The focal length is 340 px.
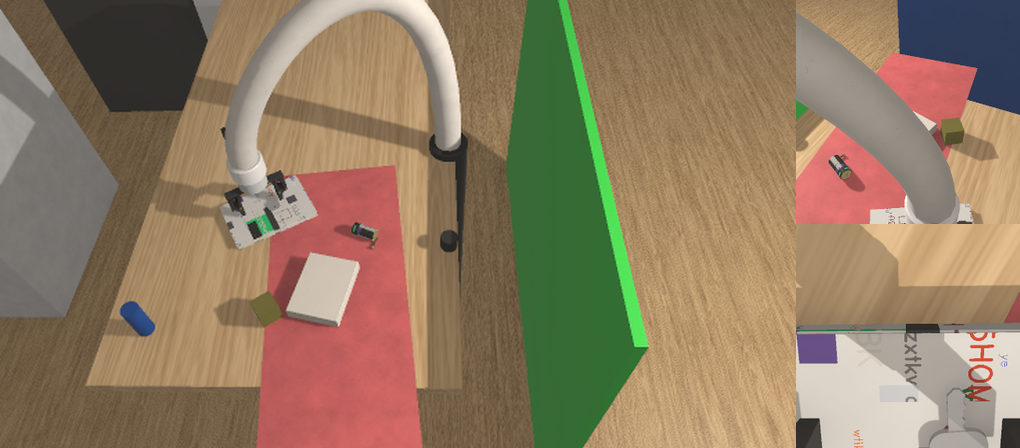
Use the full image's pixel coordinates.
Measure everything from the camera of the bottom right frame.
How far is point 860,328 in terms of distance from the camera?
5.71 inches

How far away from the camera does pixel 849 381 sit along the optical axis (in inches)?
5.76

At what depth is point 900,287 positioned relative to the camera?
148 millimetres

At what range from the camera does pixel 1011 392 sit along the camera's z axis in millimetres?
148

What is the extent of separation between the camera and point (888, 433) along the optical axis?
0.154 meters

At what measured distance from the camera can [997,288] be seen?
0.148m

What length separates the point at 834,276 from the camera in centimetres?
14.6
